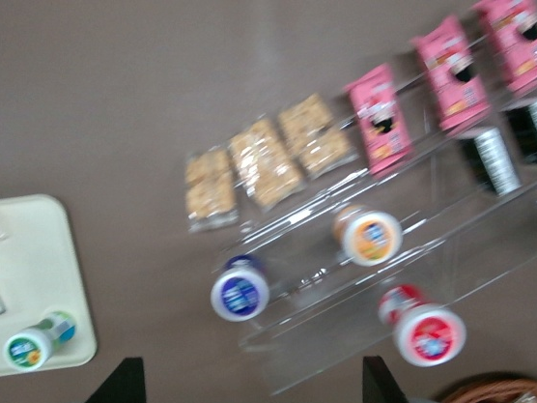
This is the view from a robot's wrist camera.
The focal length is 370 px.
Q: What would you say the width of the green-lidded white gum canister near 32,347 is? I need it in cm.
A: 4.8
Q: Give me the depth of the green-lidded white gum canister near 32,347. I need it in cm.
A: 49.3
